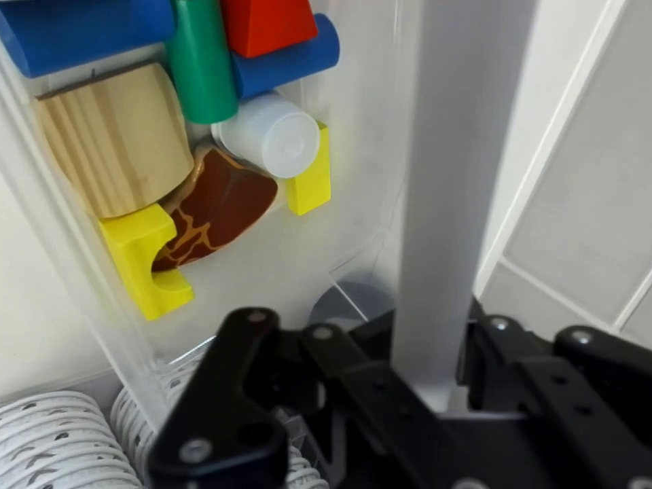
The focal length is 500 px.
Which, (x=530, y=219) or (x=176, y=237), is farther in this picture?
(x=530, y=219)

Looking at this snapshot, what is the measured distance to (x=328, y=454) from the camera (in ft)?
0.378

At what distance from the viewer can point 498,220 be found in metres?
0.391

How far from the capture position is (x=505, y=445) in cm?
8.6

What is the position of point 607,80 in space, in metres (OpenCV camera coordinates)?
(0.183, -0.107, 0.319)

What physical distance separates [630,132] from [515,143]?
0.250 ft

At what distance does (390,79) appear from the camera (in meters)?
0.361

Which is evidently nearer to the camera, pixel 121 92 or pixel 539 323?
pixel 121 92

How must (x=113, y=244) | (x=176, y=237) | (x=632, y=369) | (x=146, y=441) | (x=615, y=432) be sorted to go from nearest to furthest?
(x=615, y=432) < (x=632, y=369) < (x=113, y=244) < (x=176, y=237) < (x=146, y=441)

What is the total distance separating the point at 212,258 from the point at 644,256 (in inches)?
11.35

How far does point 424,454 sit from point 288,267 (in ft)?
1.069

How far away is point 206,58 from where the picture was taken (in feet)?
0.778

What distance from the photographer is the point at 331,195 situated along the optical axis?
1.257 feet

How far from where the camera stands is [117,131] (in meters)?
0.242

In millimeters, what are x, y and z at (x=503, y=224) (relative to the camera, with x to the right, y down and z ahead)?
(140, -16, 388)

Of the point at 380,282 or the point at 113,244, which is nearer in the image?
the point at 113,244

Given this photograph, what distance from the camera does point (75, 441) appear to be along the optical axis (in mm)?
286

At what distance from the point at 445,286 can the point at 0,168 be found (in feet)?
0.704

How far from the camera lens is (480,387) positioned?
0.420 ft

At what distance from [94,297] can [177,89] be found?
131mm

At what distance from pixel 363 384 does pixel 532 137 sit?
0.315 metres

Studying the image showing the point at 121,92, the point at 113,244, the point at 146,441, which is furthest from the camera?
the point at 146,441

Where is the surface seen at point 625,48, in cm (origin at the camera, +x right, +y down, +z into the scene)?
(18.8, -12.3, 30.8)
